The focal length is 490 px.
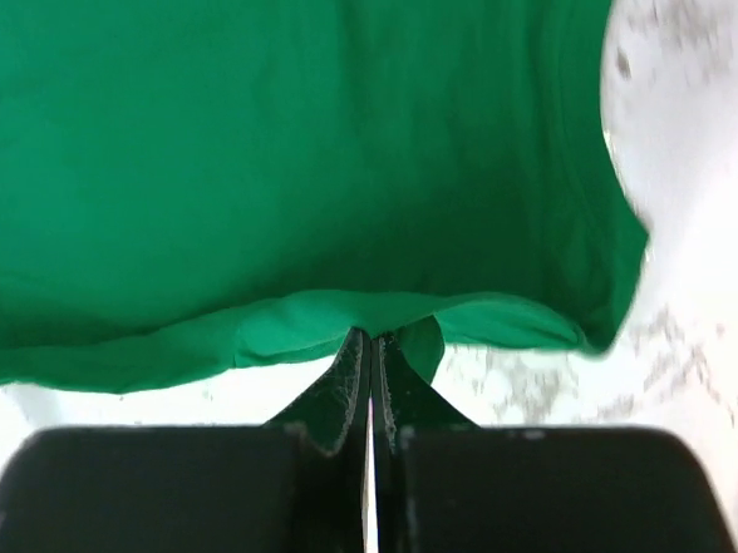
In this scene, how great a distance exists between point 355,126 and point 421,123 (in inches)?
1.50

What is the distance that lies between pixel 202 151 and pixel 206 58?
0.057m

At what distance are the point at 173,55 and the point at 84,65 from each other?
0.230ft

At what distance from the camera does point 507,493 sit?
0.031 meters

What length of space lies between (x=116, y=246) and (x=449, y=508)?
394 mm

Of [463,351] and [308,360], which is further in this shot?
[308,360]

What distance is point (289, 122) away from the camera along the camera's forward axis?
291 mm

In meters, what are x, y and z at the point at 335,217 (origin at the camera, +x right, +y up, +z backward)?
(-0.021, 0.037, -0.307)

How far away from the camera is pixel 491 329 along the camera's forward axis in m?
0.287

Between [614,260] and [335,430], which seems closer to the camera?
[335,430]

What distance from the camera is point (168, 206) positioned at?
1.123 ft

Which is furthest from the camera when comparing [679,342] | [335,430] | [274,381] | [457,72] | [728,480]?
[274,381]

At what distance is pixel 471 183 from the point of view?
10.76 inches

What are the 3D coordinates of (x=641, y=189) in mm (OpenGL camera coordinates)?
(141, 45, -249)

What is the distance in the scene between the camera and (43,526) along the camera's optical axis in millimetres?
31

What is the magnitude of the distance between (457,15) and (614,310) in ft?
0.586

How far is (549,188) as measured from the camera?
0.261 metres

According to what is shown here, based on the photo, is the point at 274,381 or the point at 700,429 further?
the point at 274,381

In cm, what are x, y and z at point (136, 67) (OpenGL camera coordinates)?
(-14.7, 13.2, -30.8)

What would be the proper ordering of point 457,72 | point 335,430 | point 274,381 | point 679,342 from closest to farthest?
point 335,430 → point 457,72 → point 679,342 → point 274,381

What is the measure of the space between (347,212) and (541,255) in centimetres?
11.8

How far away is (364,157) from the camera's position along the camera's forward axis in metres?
0.286

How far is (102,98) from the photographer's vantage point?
32.5 cm
